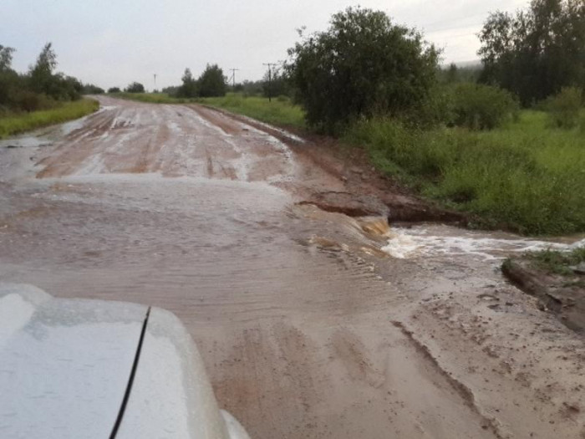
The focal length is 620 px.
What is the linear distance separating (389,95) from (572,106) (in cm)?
888

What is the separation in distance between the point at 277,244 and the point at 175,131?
14.0 metres

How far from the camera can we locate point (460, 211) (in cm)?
1002

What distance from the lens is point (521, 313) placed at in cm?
562

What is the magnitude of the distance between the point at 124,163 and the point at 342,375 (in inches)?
395

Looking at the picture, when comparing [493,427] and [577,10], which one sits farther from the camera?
[577,10]

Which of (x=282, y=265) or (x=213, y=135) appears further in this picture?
(x=213, y=135)

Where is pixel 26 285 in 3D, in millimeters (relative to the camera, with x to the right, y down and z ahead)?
(-1098, 272, 2564)

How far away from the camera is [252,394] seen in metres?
4.10

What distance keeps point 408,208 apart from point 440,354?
5681 mm

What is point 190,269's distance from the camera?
6.64 metres

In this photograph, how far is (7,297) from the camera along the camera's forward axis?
7.56ft

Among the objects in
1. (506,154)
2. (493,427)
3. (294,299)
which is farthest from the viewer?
(506,154)

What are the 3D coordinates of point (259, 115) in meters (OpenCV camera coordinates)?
(-1.55, -4.87, 29.23)

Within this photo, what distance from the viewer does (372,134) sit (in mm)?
15852

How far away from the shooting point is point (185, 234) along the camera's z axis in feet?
26.1

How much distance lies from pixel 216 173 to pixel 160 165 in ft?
5.04

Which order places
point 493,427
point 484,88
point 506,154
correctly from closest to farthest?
point 493,427
point 506,154
point 484,88

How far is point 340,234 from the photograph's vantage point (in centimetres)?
808

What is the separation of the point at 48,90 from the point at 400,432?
1953 inches

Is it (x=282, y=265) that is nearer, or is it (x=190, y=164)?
(x=282, y=265)

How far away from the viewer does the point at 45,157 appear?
14.5m

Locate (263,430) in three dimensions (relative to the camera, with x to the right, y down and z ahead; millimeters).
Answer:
(-172, 1257, 3711)
